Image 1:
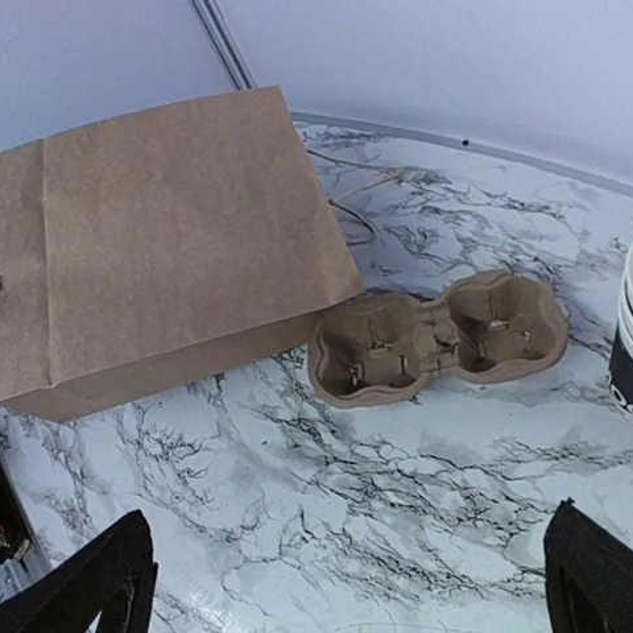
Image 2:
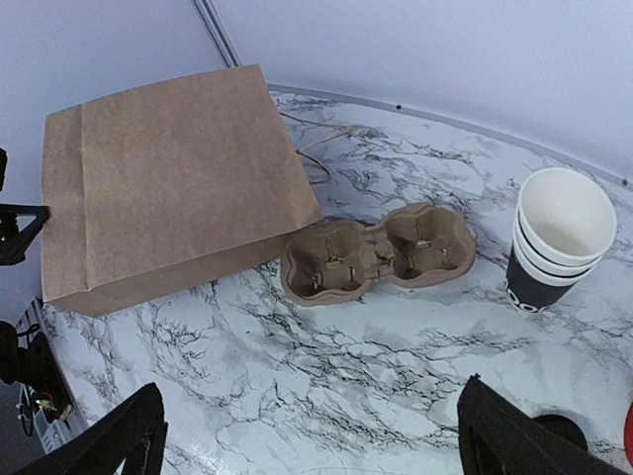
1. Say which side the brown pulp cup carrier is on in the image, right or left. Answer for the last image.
right
